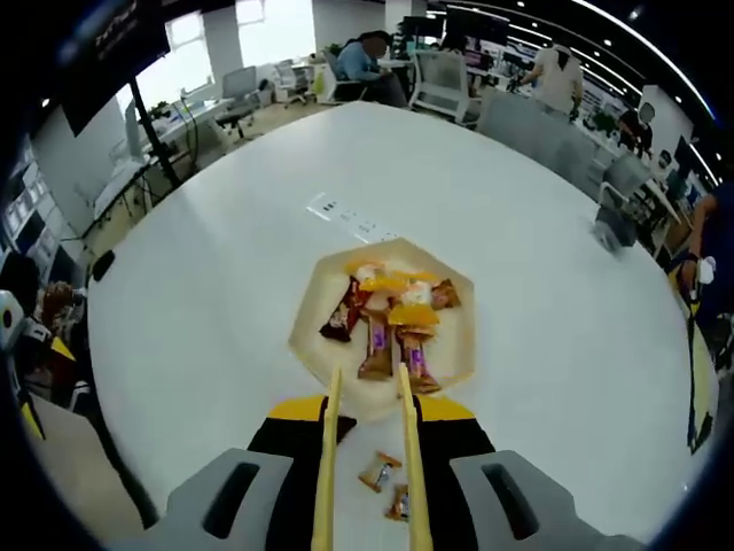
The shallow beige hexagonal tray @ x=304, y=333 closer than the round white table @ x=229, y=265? yes
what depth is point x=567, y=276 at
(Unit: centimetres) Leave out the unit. 32.1
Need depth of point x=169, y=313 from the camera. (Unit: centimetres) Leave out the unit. 28.4
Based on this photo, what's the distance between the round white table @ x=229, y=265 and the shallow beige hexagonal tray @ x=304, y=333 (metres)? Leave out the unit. 0.182
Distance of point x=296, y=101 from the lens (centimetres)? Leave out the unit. 332.3
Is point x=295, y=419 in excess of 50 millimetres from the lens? yes
